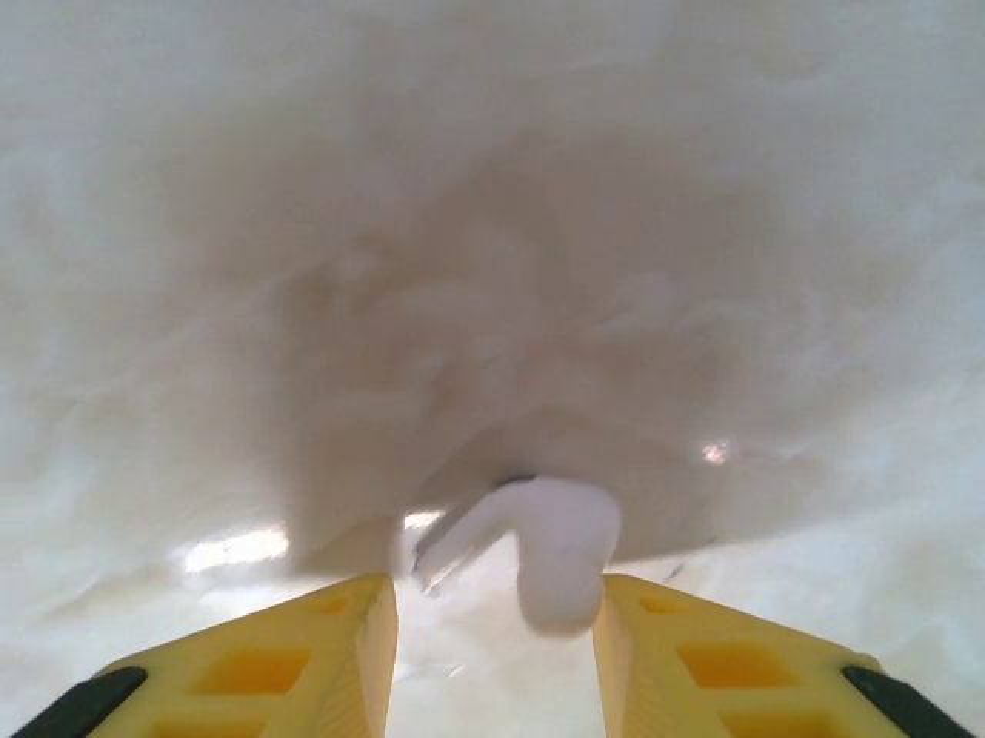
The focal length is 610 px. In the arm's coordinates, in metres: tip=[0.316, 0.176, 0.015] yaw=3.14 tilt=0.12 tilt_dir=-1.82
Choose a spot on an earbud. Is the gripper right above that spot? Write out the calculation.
Earbud: at (557, 545)
Spot straight below the gripper: (494, 572)
Gap right in the picture: about 0.010 m
Gap up in the picture: about 0.008 m
Picture right, in the arm's axes = (cos(yaw), sin(yaw)) = (cos(3.14), sin(3.14)) = (-1.000, 0.002)
Picture up, in the arm's axes = (-sin(yaw), cos(yaw)) = (-0.002, -1.000)
Move = gap right * picture right + gap up * picture up = 0.010 * (-1.000, 0.002) + 0.008 * (-0.002, -1.000) = (-0.010, -0.008) m
Goal = tip + move = (0.316, 0.176) + (-0.010, -0.008) = (0.306, 0.168) m
Distance to move = sqrt((-0.010)^2 + (-0.008)^2) = 0.013 m
Lined up (within 0.02 m)? 0.013 < 0.02, so yes
